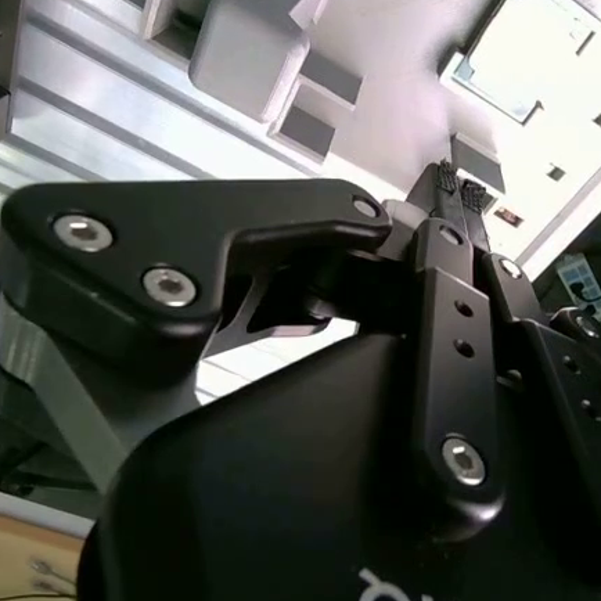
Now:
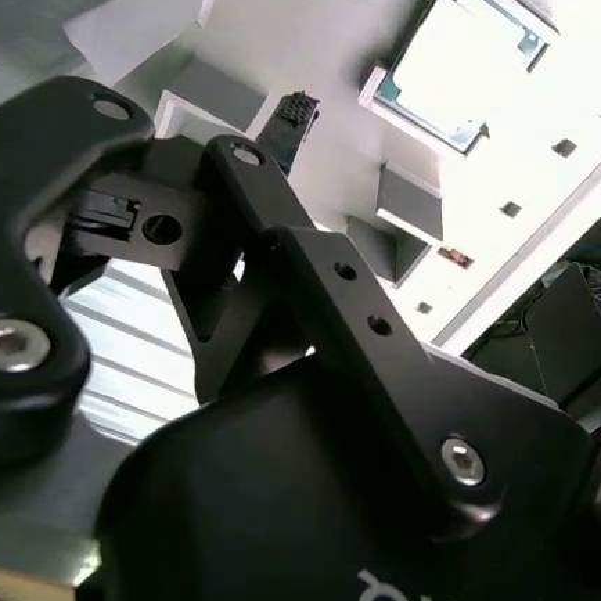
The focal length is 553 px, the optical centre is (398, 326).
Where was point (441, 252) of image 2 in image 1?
[496, 213]
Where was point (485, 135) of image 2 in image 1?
[540, 107]
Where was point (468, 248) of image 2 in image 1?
[519, 209]
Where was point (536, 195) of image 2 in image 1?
[577, 162]
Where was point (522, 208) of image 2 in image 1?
[566, 173]
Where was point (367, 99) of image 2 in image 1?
[447, 79]
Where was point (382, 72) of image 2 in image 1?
[460, 57]
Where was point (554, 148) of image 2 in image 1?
[594, 120]
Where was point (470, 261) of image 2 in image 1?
[519, 220]
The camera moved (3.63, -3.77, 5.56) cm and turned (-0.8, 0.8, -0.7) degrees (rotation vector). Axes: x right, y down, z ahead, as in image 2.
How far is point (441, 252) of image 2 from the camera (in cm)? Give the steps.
In image 1: (496, 213)
Lens distortion: small
With the camera's turn undone = (496, 213) rotated by (0.8, -0.8, 0.7) degrees = (490, 206)
Disparity in x = 490 − 441 = 49 px
Pixels from centre = 490 − 398 = 92 px
Depth = (focal length × move right − pixels from centre × move ahead) / disparity = (553 × 3.63 − 92 × 5.56) / 49 = (2007.39 − 511.52) / 49 = 1495.87 / 49 = 30.5 cm
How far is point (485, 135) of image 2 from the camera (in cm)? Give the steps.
In image 1: (540, 107)
Lens distortion: small
With the camera's turn undone = (540, 107) rotated by (0.8, -0.8, 0.7) degrees = (535, 101)
Disparity in x = 535 − 485 = 50 px
Pixels from centre = 535 − 398 = 137 px
Depth = (focal length × move right − pixels from centre × move ahead) / disparity = (553 × 3.63 − 137 × 5.56) / 50 = (2007.39 − 761.72) / 50 = 1245.67 / 50 = 24.9 cm
